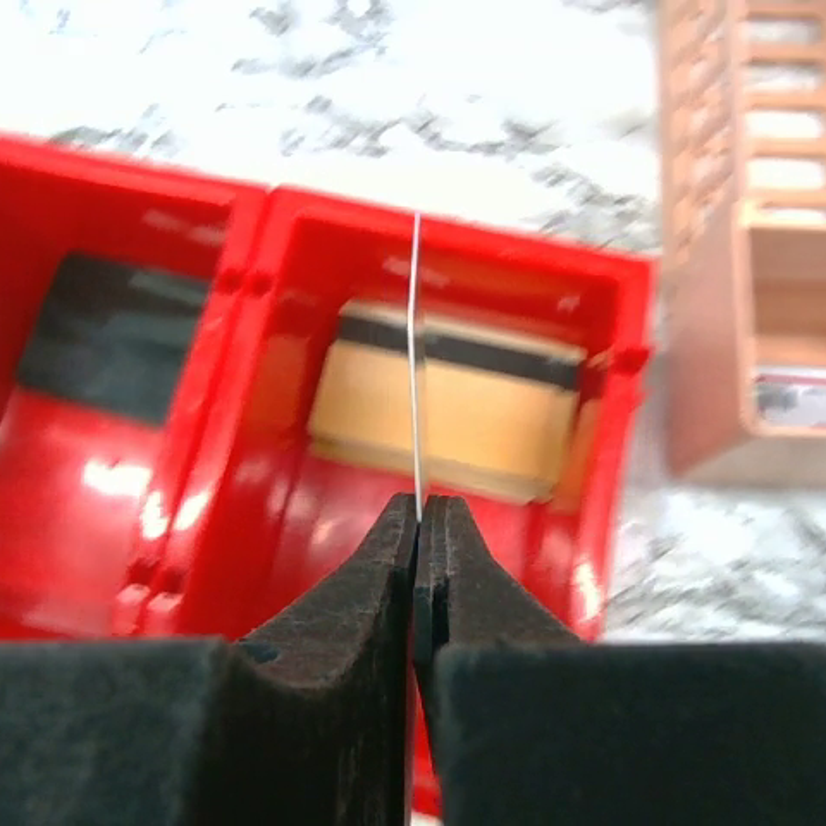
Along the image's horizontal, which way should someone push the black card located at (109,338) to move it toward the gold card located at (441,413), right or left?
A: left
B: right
B: right
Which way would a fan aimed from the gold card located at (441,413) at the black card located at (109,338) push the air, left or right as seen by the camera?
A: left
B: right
A: left
